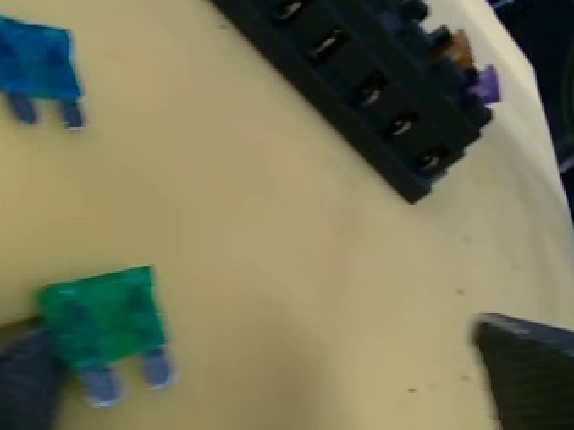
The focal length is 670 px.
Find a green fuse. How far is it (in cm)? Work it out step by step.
Pixel: (104, 317)
Endpoints: (91, 277), (119, 401)
Size in pixels = sqrt((119 - 91)**2 + (401 - 277)**2) = 127 px
True size ~ 1.8 cm
Depth = focal length * true size / size in pixels = 670 * 1.8 / 127 = 9.5 cm
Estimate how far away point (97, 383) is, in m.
0.094
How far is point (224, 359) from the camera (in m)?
0.115
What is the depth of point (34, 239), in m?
0.101
